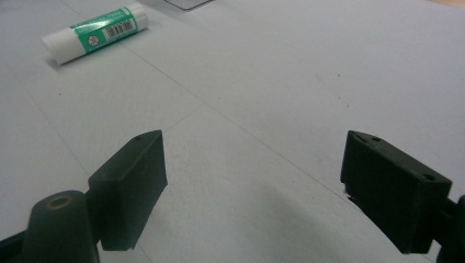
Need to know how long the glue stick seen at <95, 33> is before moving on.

9.5 cm

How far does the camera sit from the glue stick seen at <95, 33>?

21.9 cm

